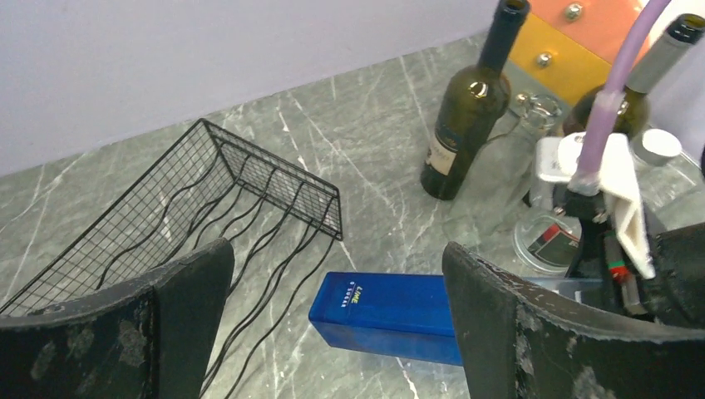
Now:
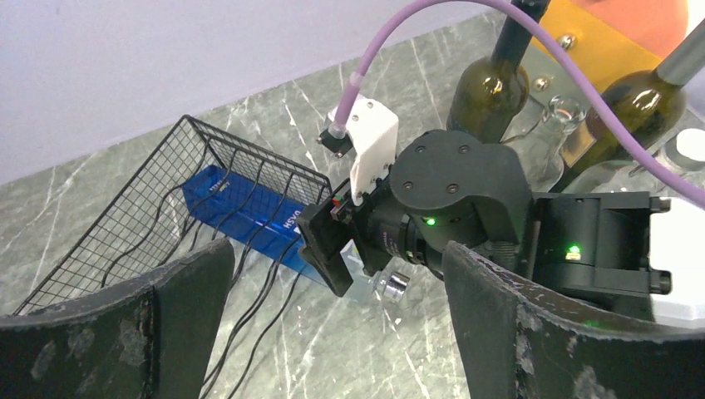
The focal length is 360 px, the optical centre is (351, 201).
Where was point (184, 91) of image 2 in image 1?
[181, 95]
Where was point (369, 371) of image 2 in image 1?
[358, 368]
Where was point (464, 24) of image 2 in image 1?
[450, 45]
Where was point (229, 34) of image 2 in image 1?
[229, 41]
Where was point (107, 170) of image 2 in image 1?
[99, 169]
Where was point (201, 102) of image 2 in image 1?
[198, 107]
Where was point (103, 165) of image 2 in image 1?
[95, 164]
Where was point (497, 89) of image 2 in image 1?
[482, 94]
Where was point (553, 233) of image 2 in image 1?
moved
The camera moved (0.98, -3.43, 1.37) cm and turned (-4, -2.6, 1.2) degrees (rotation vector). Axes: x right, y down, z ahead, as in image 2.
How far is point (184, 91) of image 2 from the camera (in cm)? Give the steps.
Same point in image 1: (181, 95)
Lens distortion: small
Corrected for the turn = (181, 95) rotated by (4, 2.6, -1.2) degrees = (195, 73)
Disparity in y = 73 - 91 = -18 px
Pixels from centre = 73 - 201 = -128 px
Depth = (focal length × move down - pixels from centre × move ahead) / disparity = (360 × (-3.43) - (-128) × 1.37) / (-18) = (-1234.8 - (-175.36)) / (-18) = -1059.44 / (-18) = 58.9 cm
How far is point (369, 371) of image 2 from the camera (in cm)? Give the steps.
Same point in image 1: (358, 368)
Lens distortion: small
Corrected for the turn = (358, 368) rotated by (4, 2.6, -1.2) degrees = (377, 338)
Disparity in y = 338 - 371 = -33 px
Pixels from centre = 338 - 201 = 137 px
Depth = (focal length × move down - pixels from centre × move ahead) / disparity = (360 × (-3.43) - 137 × 1.37) / (-33) = (-1234.8 - 187.69) / (-33) = -1422.49 / (-33) = 43.1 cm
